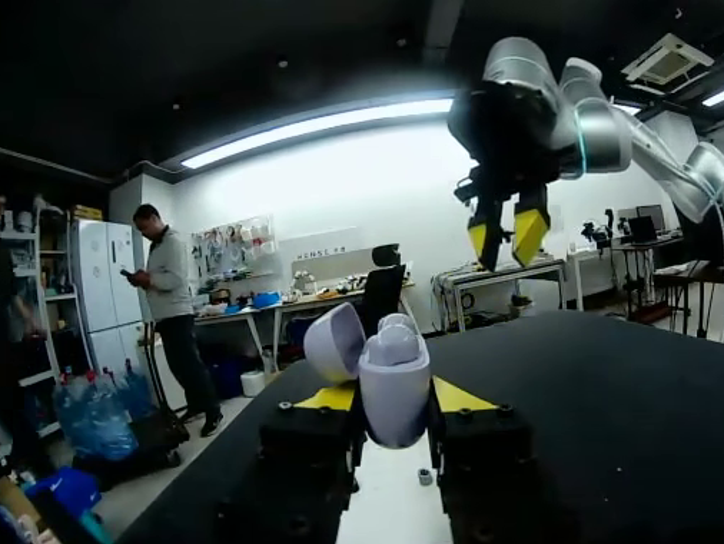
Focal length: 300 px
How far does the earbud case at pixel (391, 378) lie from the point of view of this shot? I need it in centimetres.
8.5

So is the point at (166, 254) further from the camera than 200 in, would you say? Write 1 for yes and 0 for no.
0

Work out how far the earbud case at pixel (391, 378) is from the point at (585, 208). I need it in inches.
148.0

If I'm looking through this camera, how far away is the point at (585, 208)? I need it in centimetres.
273.4

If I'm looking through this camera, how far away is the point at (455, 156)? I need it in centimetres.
307.2

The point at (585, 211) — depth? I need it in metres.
2.731

